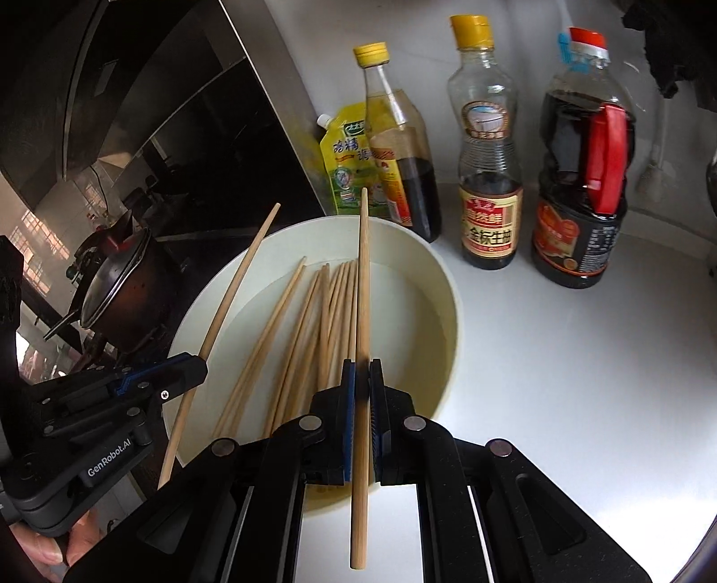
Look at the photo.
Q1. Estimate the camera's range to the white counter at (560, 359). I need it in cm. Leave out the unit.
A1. 20.1

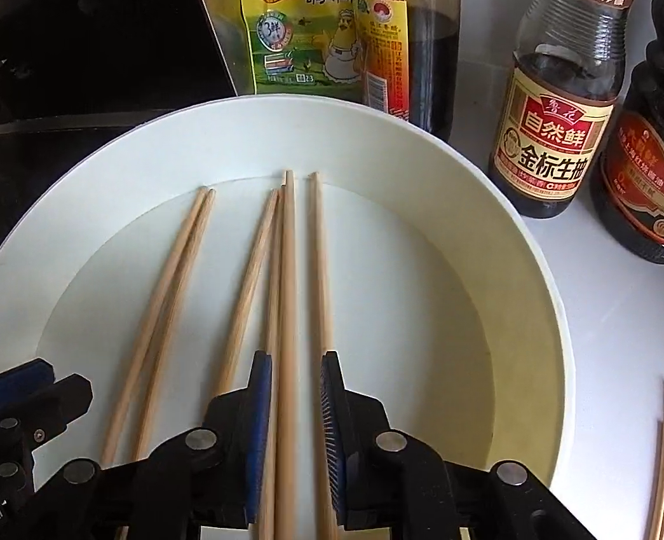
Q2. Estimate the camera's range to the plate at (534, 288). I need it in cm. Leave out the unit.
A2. 13.3

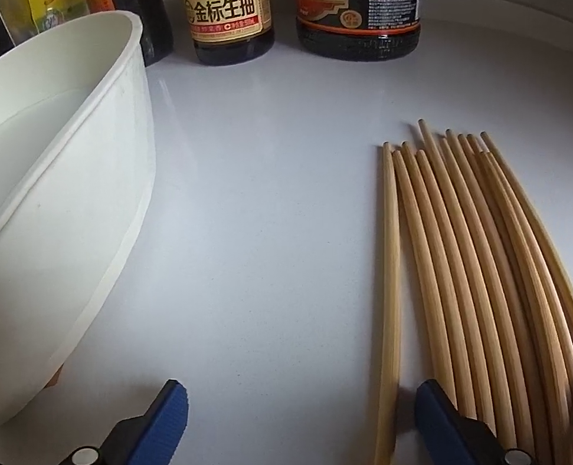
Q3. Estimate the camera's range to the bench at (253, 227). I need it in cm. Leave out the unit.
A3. 16.2

